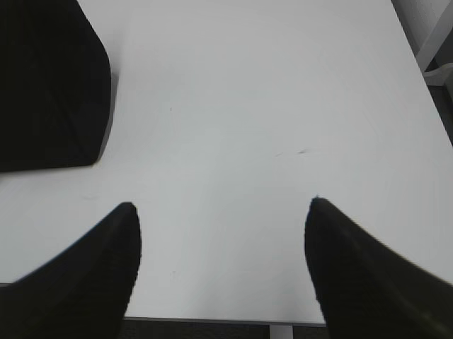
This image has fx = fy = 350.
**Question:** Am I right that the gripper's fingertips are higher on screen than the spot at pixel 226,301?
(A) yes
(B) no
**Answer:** (A) yes

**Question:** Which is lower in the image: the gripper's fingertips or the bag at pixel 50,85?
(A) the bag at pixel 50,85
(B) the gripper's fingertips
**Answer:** (B) the gripper's fingertips

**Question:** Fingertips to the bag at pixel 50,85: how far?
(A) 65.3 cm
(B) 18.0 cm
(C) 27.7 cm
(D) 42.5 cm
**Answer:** (C) 27.7 cm

